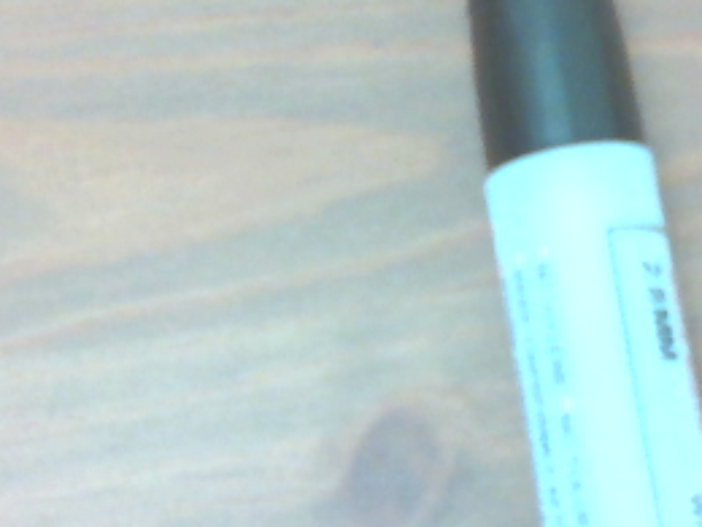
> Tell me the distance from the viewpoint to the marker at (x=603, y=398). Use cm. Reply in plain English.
The marker at (x=603, y=398) sits about 14.0 centimetres away.
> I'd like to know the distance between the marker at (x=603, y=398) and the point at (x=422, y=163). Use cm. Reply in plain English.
The distance is about 3.3 centimetres.
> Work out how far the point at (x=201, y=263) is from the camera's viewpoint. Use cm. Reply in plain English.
Roughly 16.0 centimetres from the viewpoint.
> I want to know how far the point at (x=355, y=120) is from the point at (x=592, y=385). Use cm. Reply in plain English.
I'd say 3.9 centimetres.
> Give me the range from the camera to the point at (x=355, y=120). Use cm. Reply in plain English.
The camera is 16.2 centimetres from the point at (x=355, y=120).
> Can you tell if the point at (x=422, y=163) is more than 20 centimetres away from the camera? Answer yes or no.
no
